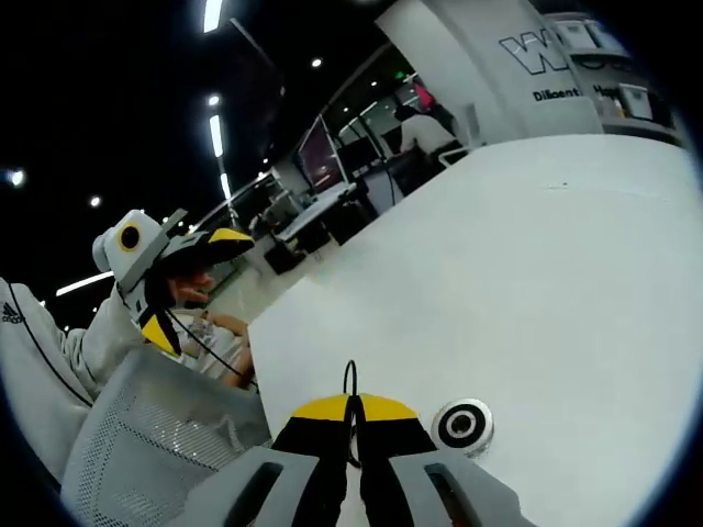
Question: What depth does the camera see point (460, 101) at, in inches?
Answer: It's about 58.2 inches away.

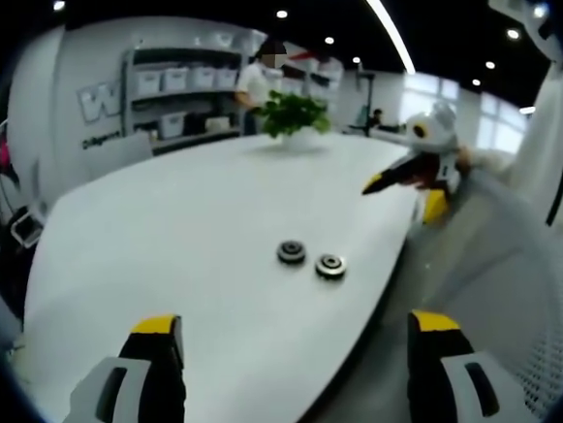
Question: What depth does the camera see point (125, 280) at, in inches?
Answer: It's about 9.4 inches away.

